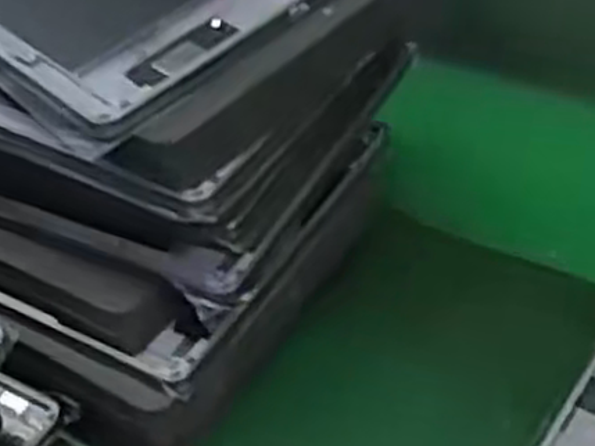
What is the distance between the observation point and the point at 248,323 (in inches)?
15.53

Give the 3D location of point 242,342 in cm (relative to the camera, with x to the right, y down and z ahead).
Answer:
(-2.2, 4.6, 39.6)

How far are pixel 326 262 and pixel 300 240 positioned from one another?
30mm

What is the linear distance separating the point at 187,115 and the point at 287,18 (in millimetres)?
52

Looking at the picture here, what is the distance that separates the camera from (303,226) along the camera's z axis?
1.342 feet

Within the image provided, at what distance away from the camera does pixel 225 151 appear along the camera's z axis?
325 millimetres

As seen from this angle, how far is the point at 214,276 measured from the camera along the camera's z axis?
37.0cm

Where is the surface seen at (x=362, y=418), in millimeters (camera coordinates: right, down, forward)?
(25, 77, 410)

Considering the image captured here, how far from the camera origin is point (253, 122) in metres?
0.329

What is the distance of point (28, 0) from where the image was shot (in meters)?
0.373

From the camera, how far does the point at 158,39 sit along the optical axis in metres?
0.342

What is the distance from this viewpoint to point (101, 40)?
0.345 metres

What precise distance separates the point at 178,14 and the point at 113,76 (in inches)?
1.51

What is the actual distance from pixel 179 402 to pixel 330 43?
13.9 centimetres

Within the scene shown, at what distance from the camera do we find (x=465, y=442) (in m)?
0.405

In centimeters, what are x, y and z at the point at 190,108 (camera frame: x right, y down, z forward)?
(-3.4, -3.6, 31.9)

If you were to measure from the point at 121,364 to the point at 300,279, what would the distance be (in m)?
0.084
